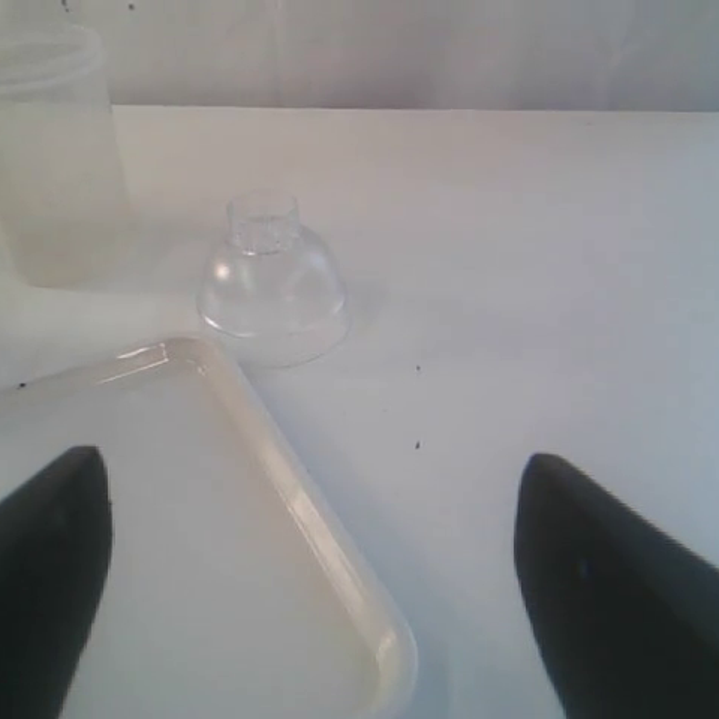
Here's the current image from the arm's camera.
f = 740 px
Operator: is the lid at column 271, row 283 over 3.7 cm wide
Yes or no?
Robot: yes
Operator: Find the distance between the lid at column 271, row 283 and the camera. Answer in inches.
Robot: 15.7 in
